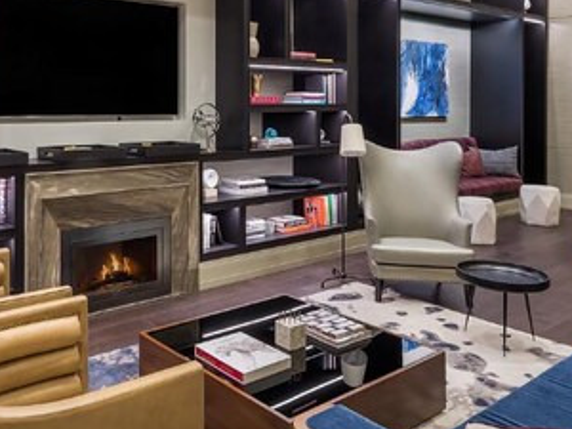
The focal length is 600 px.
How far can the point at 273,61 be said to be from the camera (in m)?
4.76

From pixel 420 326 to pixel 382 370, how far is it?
1.33 m

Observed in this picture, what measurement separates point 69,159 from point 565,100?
22.5 feet

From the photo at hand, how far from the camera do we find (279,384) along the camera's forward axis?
2.43 meters

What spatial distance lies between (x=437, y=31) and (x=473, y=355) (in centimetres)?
508

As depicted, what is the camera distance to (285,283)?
4.67 meters

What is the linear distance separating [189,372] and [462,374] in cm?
209

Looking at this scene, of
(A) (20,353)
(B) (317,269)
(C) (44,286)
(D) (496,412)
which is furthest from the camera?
(B) (317,269)

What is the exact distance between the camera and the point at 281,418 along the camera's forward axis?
7.04 feet

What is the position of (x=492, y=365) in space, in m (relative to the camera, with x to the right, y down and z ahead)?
(1.02, 0.75, 3.36)

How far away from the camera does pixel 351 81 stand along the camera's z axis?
17.9ft

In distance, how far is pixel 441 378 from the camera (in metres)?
2.76

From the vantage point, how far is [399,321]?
3.93 metres

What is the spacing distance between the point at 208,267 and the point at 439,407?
2162 millimetres

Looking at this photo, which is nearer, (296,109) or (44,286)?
(44,286)

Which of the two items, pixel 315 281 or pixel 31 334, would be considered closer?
pixel 31 334

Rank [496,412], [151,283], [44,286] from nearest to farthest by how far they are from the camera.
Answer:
[496,412]
[44,286]
[151,283]

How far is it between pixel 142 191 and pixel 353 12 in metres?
2.69

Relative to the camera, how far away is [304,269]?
5056mm

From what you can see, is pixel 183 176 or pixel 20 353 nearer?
pixel 20 353

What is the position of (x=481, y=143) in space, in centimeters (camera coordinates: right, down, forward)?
(245, -94, 815)

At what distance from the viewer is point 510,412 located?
83.1 inches

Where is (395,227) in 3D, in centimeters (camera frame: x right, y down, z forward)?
(77, 8, 460)
